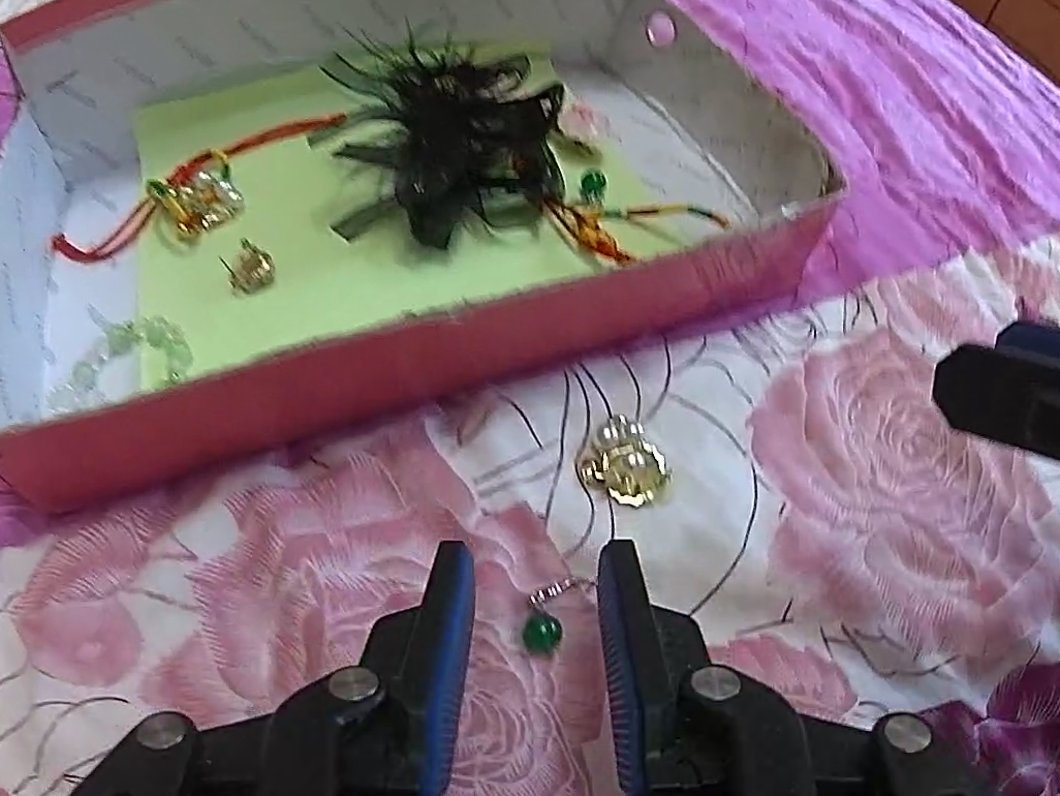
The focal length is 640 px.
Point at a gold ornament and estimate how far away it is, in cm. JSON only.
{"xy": [625, 463], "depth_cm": 17.2}
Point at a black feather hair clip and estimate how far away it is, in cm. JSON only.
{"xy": [460, 132], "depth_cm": 19.2}
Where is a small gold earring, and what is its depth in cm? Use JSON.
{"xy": [250, 267], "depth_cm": 18.9}
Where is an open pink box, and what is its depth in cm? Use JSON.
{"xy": [336, 391], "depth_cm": 14.8}
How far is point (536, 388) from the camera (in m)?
0.180
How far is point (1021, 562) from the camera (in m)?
0.160
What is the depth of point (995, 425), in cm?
9.8
